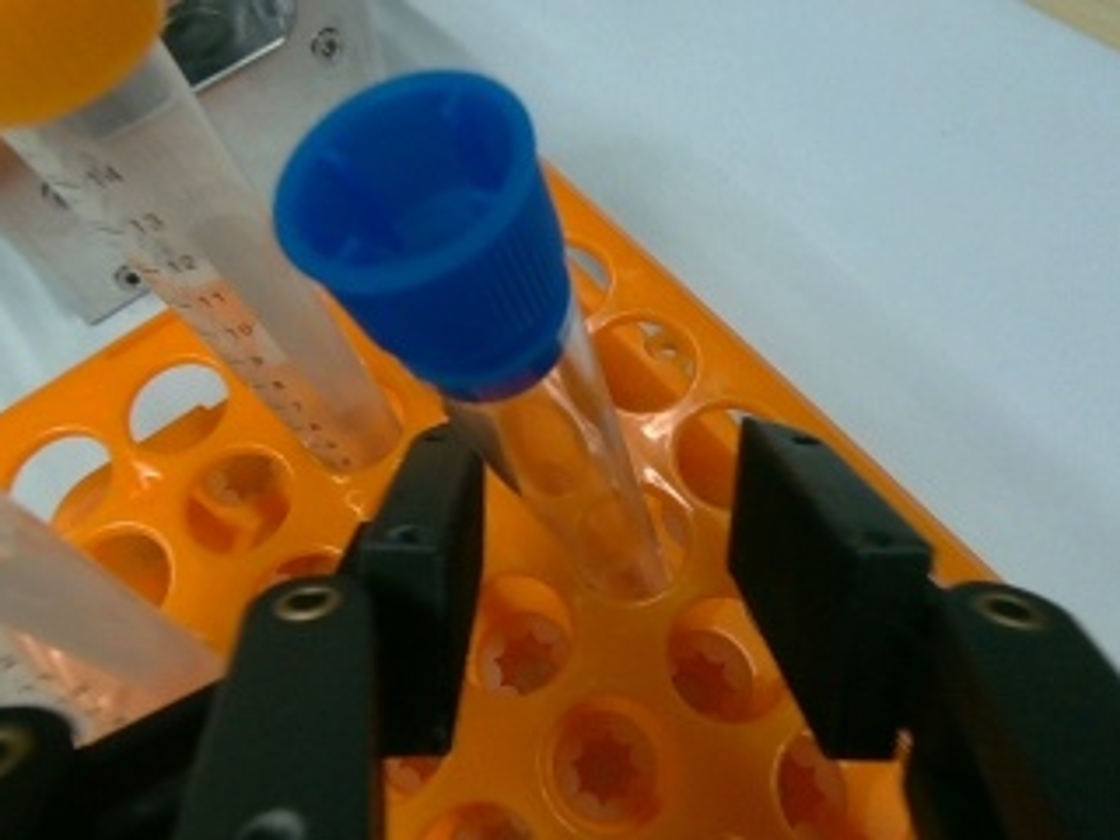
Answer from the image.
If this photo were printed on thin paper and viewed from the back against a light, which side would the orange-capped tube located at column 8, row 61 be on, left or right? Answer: right
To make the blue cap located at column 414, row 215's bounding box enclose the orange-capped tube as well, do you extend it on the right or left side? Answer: left
